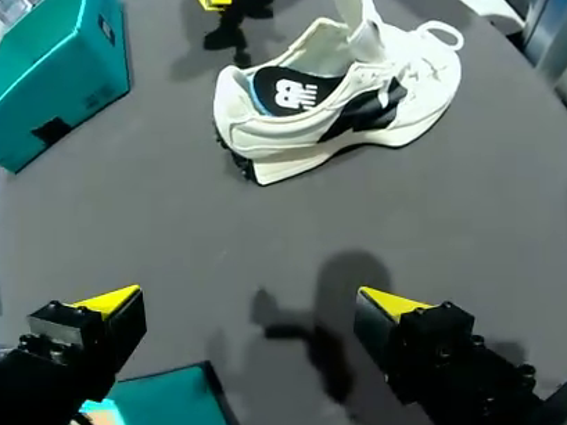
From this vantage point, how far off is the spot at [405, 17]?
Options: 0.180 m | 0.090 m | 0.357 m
0.357 m
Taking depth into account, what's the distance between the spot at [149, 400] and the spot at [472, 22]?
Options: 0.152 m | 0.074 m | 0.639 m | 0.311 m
0.639 m
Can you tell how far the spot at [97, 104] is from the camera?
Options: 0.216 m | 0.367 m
0.367 m
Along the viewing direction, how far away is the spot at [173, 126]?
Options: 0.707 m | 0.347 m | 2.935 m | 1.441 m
0.347 m
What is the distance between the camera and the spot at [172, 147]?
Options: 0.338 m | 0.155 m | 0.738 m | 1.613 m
0.338 m
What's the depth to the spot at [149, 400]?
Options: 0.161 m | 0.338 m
0.161 m
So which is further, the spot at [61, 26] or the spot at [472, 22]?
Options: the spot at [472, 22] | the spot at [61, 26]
the spot at [61, 26]
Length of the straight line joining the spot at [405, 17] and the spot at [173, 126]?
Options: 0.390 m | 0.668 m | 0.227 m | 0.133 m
0.390 m
